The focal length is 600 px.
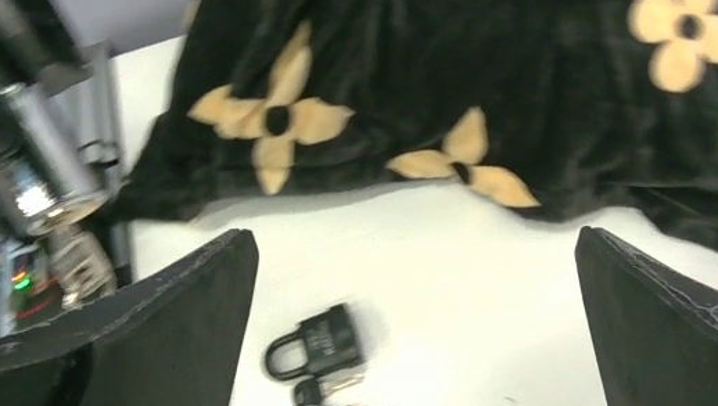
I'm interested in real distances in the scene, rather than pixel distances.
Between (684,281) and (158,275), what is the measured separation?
96mm

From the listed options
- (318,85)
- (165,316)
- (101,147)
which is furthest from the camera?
(101,147)

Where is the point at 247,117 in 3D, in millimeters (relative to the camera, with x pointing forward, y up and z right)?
(583, 83, -104)

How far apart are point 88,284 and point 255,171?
1.456ft

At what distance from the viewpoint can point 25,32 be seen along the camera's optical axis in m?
0.20

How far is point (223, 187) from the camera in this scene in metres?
0.63

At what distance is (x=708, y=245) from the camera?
55.4 cm

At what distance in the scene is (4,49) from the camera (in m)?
0.19

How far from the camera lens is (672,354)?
3.58 inches

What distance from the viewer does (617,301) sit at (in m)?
0.12

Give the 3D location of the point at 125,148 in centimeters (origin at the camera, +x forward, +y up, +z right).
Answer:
(75.0, 6.6, -27.7)

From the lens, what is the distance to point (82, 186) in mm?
185

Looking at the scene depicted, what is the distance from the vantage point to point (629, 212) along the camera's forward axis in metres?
0.59

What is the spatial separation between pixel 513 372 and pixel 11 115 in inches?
18.16

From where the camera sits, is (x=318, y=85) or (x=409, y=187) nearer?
(x=318, y=85)

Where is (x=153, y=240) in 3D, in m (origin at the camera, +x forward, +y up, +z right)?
(0.671, -0.039, -0.218)

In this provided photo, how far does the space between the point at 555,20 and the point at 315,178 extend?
28.4cm

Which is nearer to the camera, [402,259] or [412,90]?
[412,90]

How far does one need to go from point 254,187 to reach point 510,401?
12.82 inches

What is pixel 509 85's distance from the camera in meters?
0.52

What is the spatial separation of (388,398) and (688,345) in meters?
0.48

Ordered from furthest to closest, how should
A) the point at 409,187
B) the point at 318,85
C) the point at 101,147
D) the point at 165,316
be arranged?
the point at 101,147 → the point at 409,187 → the point at 318,85 → the point at 165,316
